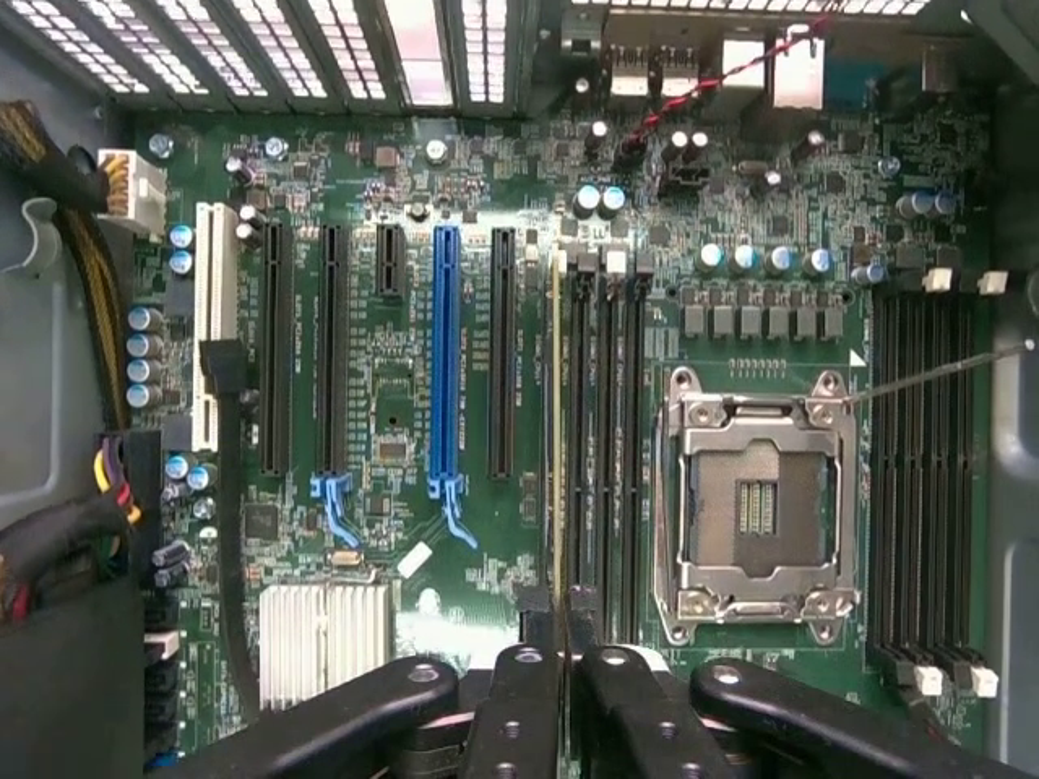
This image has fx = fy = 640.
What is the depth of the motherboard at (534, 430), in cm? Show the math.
Actual size ≈ 30.7 cm
Opposite edges: (162, 435), (985, 424)
Size in pixels = √((985 − 162)² + (435 − 424)²) = 823 px
Distance from the camera = focal length × actual size ÷ size in pixels = 640 × 30.7 ÷ 823 = 23.9 cm
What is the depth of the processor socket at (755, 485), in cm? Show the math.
Actual size ≈ 8.3 cm
Opposite edges: (755, 397), (757, 623)
Size in pixels = √((757 − 755)² + (623 − 397)²) = 226 px
Distance from the camera = focal length × actual size ÷ size in pixels = 640 × 8.3 ÷ 226 = 23.5 cm
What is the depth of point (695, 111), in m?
0.234
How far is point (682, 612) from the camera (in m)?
0.234
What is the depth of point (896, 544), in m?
0.241
